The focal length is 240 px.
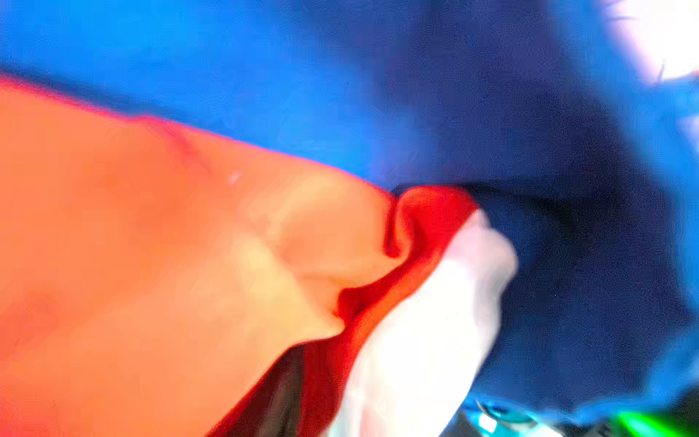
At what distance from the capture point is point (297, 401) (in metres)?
0.07

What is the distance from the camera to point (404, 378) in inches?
2.84

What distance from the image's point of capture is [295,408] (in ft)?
0.23

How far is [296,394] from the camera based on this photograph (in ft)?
0.23

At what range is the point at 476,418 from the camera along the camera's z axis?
0.14m

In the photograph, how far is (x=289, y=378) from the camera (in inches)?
2.89

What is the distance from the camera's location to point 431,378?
0.243 ft

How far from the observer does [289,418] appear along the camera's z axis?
0.219 feet
